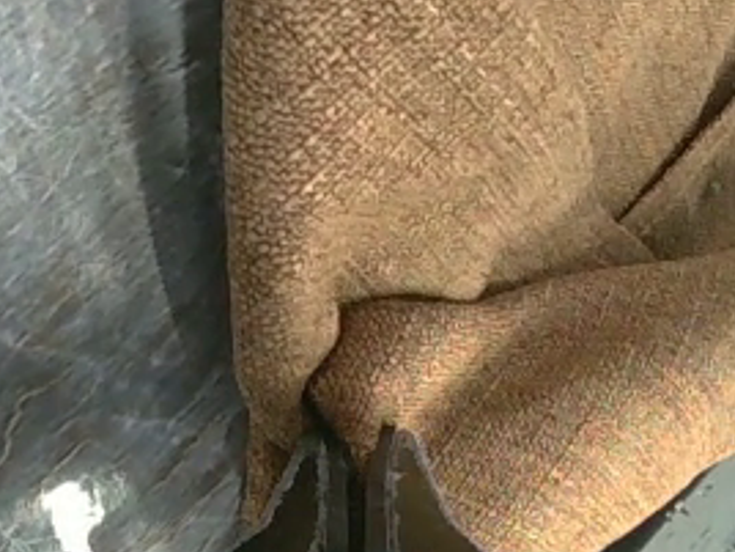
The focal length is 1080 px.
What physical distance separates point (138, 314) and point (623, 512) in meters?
0.10

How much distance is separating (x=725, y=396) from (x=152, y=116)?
11.9 cm

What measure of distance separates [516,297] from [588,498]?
3.4cm

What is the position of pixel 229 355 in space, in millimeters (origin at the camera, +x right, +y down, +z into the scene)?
(-18, 10, 139)

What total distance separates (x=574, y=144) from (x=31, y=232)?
8.5cm

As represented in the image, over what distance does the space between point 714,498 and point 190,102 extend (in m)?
0.28

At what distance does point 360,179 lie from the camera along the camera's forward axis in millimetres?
128

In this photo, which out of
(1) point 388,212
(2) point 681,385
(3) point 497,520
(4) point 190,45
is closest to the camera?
(4) point 190,45

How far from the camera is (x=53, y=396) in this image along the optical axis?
11.9 cm

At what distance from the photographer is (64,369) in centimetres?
11.9

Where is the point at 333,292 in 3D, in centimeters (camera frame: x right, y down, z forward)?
(-0.4, 0.2, 13.6)

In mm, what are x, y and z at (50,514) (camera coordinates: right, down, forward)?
(-38, 28, 127)

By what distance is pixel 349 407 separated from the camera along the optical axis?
14.1 cm

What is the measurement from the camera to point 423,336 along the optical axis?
149 millimetres

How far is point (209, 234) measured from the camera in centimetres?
12.7

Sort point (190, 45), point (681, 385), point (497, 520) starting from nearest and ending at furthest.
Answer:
point (190, 45) < point (497, 520) < point (681, 385)

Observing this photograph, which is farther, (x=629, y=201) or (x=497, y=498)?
(x=629, y=201)

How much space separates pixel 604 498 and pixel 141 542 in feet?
0.25

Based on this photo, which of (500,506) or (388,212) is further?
(500,506)

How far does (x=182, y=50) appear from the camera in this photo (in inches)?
4.46

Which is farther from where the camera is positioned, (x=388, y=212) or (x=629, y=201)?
(x=629, y=201)

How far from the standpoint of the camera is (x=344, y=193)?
126 millimetres

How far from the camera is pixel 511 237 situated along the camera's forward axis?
16.3 centimetres
